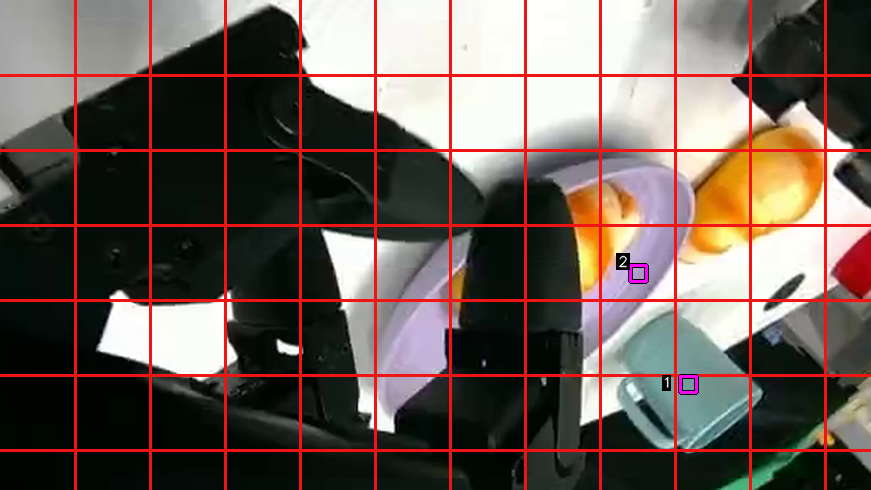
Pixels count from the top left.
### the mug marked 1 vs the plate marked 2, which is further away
the mug

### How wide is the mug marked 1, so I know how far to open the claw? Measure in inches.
4.4in

